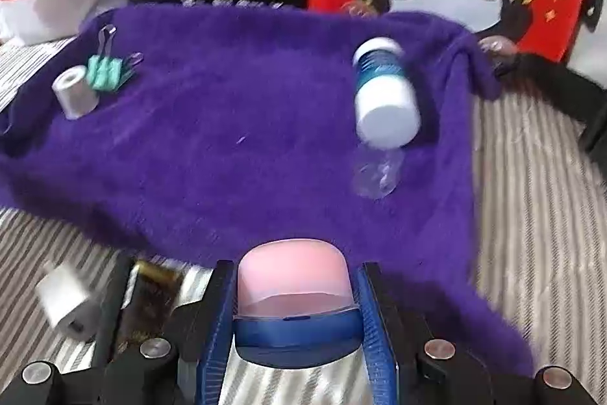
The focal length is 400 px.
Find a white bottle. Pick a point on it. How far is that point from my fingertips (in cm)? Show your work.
Where the fingertips would meet: pixel (301, 280), depth ~ 12.9 cm
White bottle: pixel (385, 97), depth ~ 22.1 cm
Forward = object depth - fingertip depth = 22.1 - 12.9 = 9.2 cm
Right of the fingertips ~ 4.8 cm
Down from the fingertips ~ -7.8 cm
Total distance = sqrt(forward**2 + right**2 + down**2) = sqrt(9.2**2 + 4.8**2 + (-7.8)**2) = 13.0 cm
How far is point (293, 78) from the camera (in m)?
0.293
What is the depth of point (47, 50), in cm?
39.1
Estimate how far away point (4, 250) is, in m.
0.209
